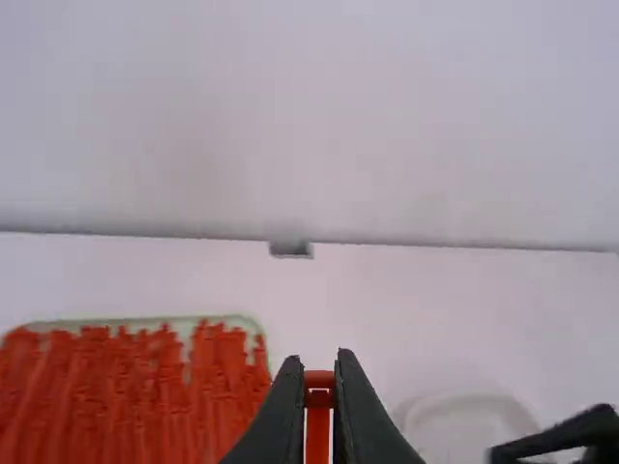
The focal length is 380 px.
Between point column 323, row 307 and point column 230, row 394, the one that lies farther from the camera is point column 323, row 307.
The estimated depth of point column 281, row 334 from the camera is 46.5 cm.
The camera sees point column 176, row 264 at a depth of 48.6 cm.
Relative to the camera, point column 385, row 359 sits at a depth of 48.7 cm.
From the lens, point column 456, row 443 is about 43.6 cm away.
